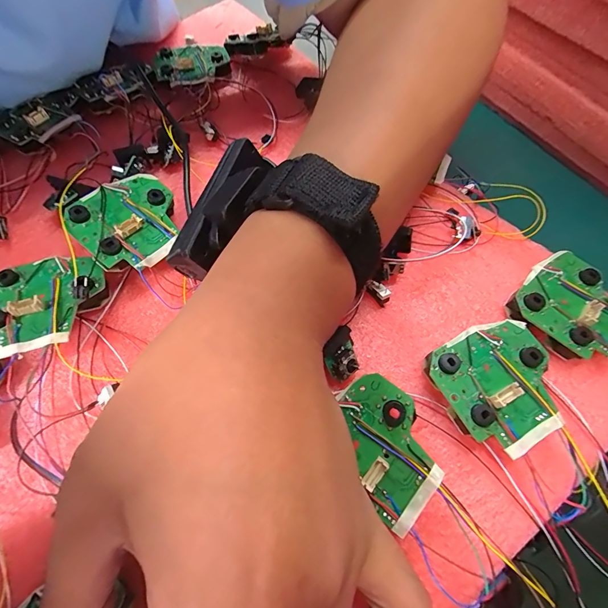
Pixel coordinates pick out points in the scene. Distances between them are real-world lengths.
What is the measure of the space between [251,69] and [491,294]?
23.8 cm

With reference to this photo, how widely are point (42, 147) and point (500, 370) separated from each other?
298mm

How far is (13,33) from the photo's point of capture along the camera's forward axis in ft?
0.588

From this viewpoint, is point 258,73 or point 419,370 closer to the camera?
point 419,370

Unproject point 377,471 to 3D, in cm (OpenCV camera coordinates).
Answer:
(3.0, 6.7, 13.9)

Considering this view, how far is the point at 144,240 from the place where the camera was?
181 millimetres

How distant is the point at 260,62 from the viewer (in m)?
0.265

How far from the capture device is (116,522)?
93mm

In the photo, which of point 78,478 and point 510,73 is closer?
point 78,478

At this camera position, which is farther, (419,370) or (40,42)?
(40,42)

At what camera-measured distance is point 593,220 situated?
12.51 inches

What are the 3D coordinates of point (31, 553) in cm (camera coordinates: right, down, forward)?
(-10.8, 9.9, 13.6)

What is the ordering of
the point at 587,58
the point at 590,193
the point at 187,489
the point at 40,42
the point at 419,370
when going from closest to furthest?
the point at 187,489
the point at 419,370
the point at 40,42
the point at 587,58
the point at 590,193

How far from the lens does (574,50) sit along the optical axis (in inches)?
10.10

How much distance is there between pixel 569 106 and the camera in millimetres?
273

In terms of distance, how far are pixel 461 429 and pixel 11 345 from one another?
0.666 feet

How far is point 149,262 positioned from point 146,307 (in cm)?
2.5

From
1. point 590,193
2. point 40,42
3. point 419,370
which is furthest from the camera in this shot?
point 590,193

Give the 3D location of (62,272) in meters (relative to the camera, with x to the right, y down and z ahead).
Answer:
(-0.124, -0.016, 0.177)

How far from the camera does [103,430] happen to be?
0.329 ft

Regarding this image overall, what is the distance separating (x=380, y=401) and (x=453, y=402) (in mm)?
34

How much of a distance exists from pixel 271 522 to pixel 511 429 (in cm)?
11.5

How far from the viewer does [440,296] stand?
0.609 ft
